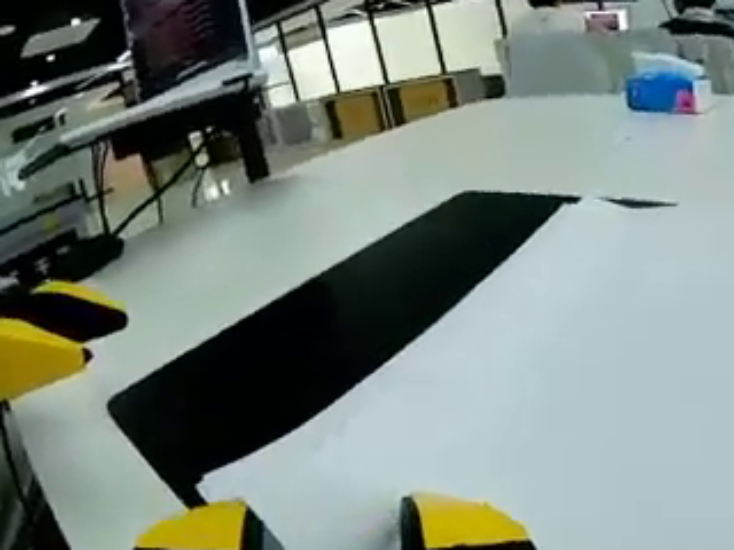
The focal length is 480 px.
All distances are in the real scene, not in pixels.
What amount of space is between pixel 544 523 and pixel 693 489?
1.64 inches

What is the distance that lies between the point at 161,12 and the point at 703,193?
70.5cm

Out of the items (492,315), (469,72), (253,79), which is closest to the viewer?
(492,315)

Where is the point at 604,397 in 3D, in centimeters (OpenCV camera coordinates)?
(7.7, 3.8, 13.8)

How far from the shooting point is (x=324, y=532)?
0.115 meters

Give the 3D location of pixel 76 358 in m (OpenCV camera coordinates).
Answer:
(-0.097, 0.028, 0.139)

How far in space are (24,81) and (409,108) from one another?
4.941m

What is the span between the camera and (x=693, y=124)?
20.51 inches

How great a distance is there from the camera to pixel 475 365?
17.5cm

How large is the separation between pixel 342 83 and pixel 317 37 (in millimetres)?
697

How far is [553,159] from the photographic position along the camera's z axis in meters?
0.456

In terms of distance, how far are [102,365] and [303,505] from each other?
0.612 feet

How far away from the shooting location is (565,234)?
0.270 metres

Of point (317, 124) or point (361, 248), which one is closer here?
point (361, 248)

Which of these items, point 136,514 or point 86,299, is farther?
point 86,299

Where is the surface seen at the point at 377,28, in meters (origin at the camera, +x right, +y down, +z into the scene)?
(0.174, -3.108, 5.521)

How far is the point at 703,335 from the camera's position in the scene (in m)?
0.149

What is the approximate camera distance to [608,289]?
0.651 feet

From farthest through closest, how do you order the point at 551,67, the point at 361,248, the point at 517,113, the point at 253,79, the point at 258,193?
1. the point at 551,67
2. the point at 517,113
3. the point at 258,193
4. the point at 253,79
5. the point at 361,248

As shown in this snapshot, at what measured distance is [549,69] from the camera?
3.642 feet

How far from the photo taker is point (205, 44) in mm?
546

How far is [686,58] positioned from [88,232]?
2.539 metres

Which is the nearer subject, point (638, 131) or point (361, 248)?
point (361, 248)
